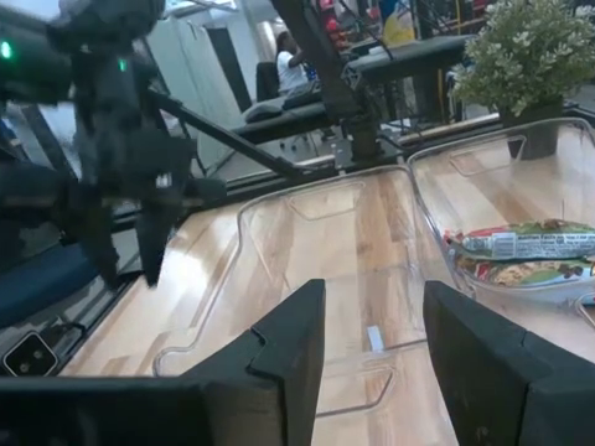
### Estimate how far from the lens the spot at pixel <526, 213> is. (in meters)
Approximately 0.438 meters.

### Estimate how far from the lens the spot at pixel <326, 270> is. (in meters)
Approximately 0.460 meters.

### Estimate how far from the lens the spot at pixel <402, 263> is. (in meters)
Approximately 0.425 meters.

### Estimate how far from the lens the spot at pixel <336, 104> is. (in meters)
Approximately 0.670 meters.

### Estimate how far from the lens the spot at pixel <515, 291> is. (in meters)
Approximately 0.299 meters.

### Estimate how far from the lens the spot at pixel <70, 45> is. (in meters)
Approximately 0.325 meters.

